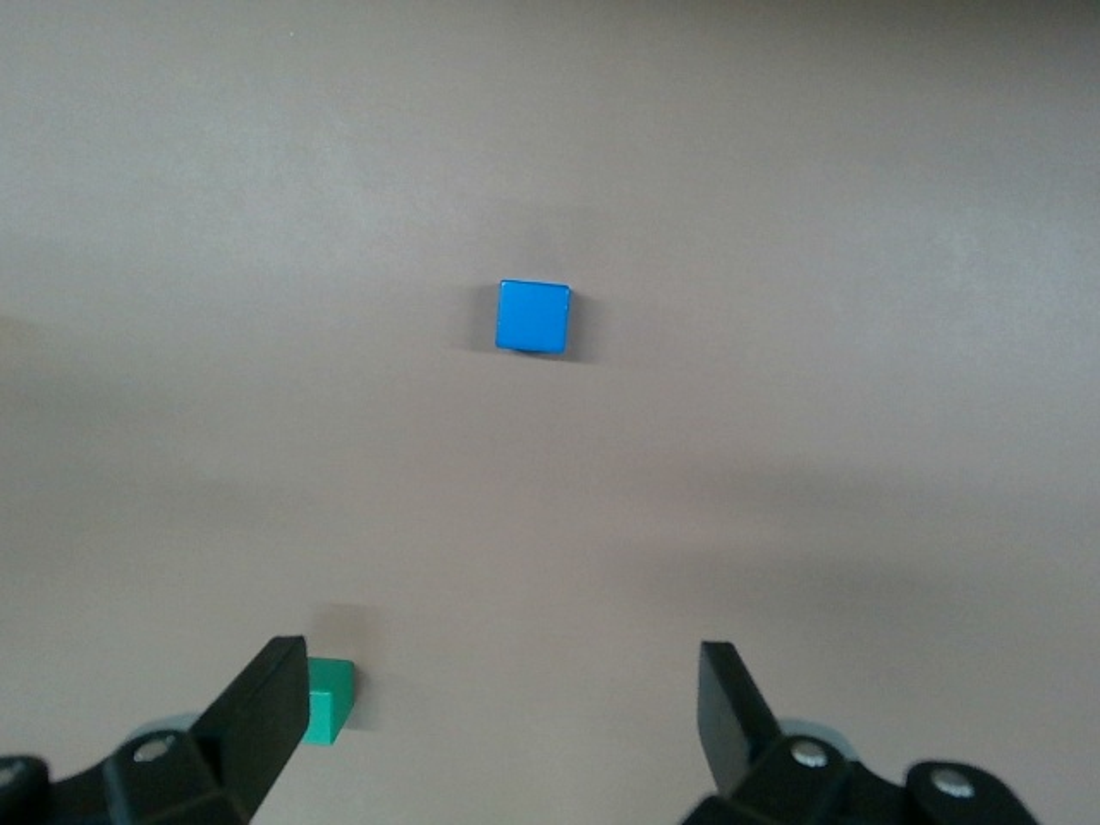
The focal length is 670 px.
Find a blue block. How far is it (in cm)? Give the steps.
Pixel: (533, 310)
Edge pixels: (499, 314), (568, 319)
Size in pixels = sqrt((568 - 499)**2 + (319 - 314)**2) = 69 px
Real size ~ 5.0 cm
Depth = focal length * real size / size in pixels = 670 * 5.0 / 69 = 48.6 cm
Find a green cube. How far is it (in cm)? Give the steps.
Pixel: (330, 674)
Edge pixels: (326, 745), (332, 661)
Size in pixels = sqrt((332 - 326)**2 + (745 - 661)**2) = 84 px
Real size ~ 6.5 cm
Depth = focal length * real size / size in pixels = 670 * 6.5 / 84 = 51.8 cm
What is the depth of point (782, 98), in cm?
49.6
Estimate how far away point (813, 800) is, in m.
0.094
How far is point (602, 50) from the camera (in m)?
0.494
